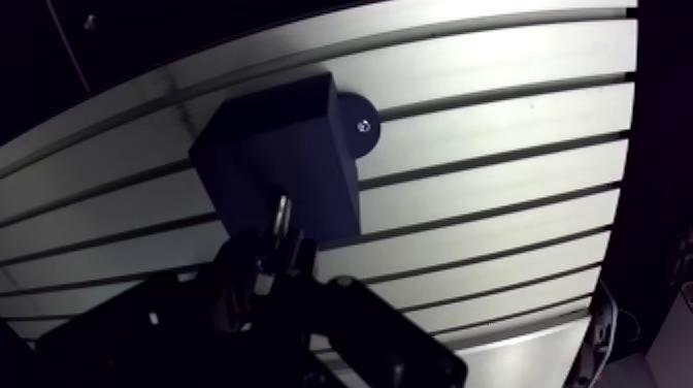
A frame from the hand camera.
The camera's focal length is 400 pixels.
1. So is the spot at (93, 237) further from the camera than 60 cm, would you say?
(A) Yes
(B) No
B
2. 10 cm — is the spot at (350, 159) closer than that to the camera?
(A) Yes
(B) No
B
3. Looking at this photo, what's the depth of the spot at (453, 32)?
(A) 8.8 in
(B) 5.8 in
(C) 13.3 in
A
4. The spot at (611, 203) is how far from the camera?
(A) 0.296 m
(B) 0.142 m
A
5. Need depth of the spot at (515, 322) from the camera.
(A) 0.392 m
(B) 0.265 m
A
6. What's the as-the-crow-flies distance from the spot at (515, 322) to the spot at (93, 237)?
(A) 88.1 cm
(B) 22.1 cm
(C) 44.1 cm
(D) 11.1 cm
C
